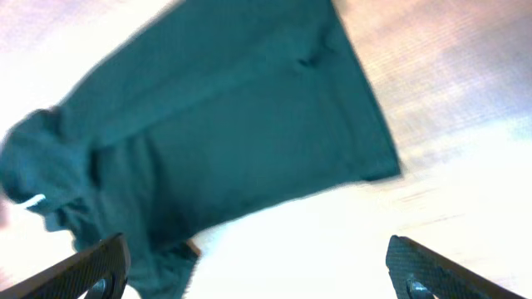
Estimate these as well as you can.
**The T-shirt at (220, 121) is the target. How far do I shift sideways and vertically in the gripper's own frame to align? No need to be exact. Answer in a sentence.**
Move 6 cm left and 4 cm down.

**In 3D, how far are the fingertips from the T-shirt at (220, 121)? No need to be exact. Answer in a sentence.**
It's 27 cm.

